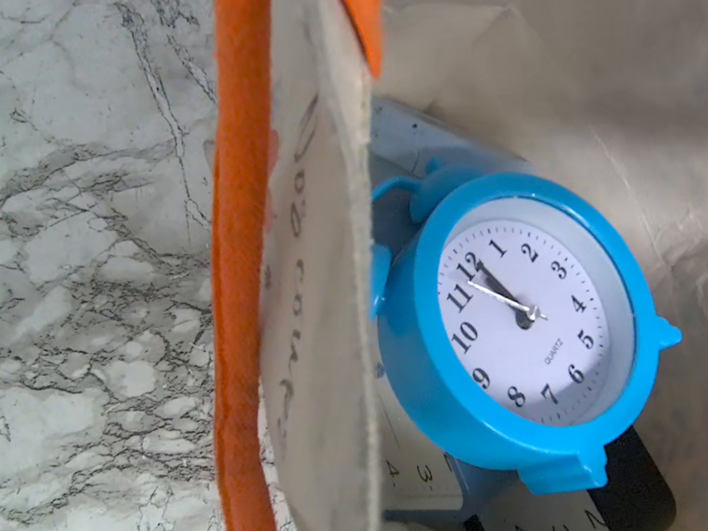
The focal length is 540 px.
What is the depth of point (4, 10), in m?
0.374
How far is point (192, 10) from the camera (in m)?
0.379
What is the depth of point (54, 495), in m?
0.320
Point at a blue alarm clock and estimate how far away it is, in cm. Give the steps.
Position in the image: (525, 334)
Edge pixels: (496, 470), (540, 178)
Size in the image = √((540 − 496)² + (470 − 178)²) = 295 px
Actual size ≈ 8.4 cm
Depth = focal length × actual size ÷ size in the image = 540 × 8.4 ÷ 295 = 15.4 cm
